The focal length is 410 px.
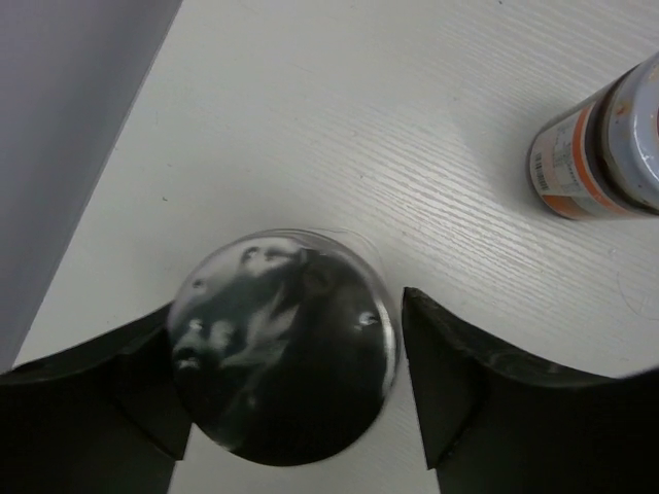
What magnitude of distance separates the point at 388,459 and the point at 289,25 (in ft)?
0.88

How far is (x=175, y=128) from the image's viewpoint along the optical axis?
0.835 ft

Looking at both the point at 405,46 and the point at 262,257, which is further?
the point at 405,46

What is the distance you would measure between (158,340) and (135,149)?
202 millimetres

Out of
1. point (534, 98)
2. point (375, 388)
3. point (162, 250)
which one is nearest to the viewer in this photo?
point (375, 388)

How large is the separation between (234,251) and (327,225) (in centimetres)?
13.5

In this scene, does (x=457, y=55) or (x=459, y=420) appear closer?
(x=459, y=420)

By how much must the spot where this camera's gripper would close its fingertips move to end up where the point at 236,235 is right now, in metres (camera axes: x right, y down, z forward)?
(-0.048, -0.027, 0.103)

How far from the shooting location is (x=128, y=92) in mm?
277

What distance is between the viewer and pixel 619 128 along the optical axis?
0.14m

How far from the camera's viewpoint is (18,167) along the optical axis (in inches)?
9.85

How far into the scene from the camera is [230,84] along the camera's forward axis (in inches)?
9.77

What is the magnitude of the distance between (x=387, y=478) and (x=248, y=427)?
0.585 ft

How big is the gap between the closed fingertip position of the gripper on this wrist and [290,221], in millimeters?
104

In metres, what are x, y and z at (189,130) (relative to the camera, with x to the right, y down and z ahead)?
(-0.083, -0.076, 0.253)

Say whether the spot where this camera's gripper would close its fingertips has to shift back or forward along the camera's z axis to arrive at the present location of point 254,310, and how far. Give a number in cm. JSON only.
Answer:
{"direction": "back", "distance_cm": 4.4}

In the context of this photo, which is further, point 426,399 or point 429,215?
point 429,215

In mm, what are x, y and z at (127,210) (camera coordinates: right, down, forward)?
(-127, -26, 262)

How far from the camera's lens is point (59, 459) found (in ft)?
0.21

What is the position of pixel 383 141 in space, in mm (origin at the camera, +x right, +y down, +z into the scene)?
(36, -64, 236)

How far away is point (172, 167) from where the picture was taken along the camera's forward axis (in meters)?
0.26

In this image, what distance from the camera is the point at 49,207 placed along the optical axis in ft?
0.90

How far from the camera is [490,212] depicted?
22.9cm

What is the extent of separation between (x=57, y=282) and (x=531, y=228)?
0.30m

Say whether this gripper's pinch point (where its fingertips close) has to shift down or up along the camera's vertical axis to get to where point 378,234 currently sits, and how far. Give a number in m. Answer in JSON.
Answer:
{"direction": "up", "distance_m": 0.027}

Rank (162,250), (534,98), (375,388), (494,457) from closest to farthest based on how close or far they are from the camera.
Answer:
(494,457)
(375,388)
(534,98)
(162,250)

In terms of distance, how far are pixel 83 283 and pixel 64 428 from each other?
0.24 meters
